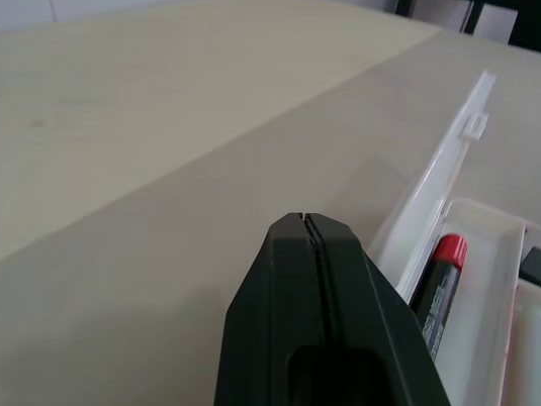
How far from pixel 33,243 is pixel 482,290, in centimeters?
That's roughly 24.6 centimeters.

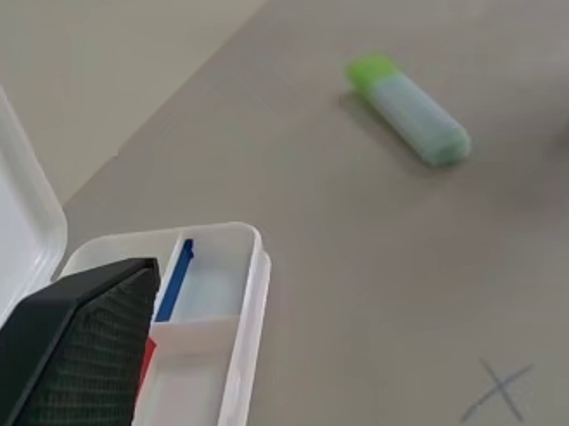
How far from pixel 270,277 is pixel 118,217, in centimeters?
That's roughly 10.4 centimeters.

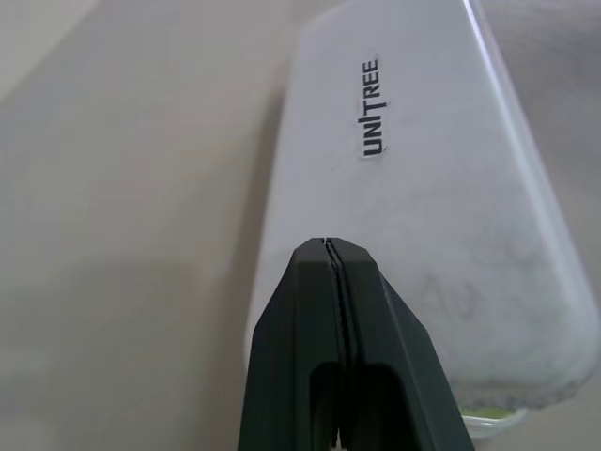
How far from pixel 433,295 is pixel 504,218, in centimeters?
That's roughly 2.6 centimeters.

